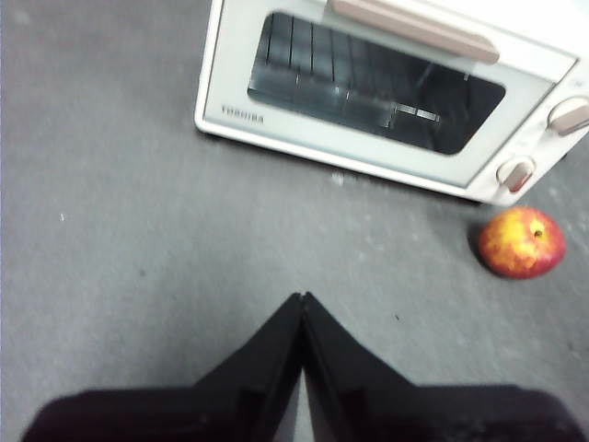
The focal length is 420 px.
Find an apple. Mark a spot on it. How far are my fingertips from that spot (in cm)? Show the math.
Where the fingertips would meet: pixel (304, 322), depth ≈ 12.3 cm
Apple: pixel (522, 241), depth ≈ 41.3 cm
Forward = object depth − fingertip depth = 41.3 − 12.3 = 29.0 cm
Right of the fingertips ≈ 21.6 cm
Down from the fingertips ≈ -1.0 cm
Total distance = √(forward² + right² + down²) = √(29.0² + 21.6² + (-1.0)²) = 36.2 cm
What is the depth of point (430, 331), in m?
0.375
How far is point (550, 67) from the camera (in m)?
0.348
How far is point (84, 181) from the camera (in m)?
0.356
